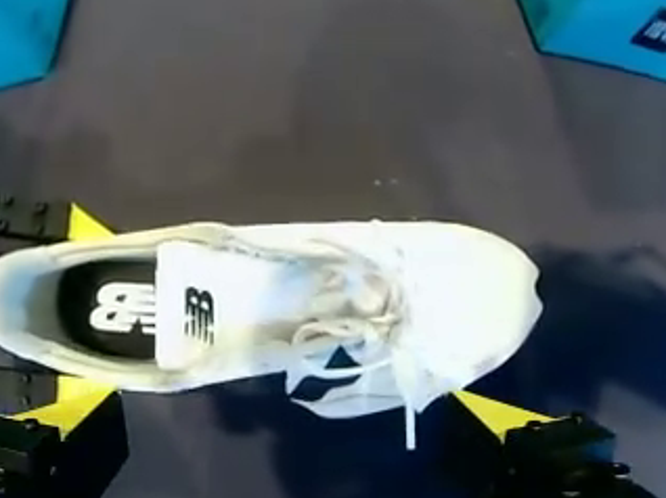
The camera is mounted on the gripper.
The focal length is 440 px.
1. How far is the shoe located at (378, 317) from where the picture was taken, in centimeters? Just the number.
18.2
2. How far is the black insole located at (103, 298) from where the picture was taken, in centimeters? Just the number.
23.1
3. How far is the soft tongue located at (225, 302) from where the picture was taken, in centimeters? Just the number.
16.3
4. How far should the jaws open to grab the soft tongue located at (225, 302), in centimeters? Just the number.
3.9
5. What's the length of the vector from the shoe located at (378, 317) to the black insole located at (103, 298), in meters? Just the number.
0.149
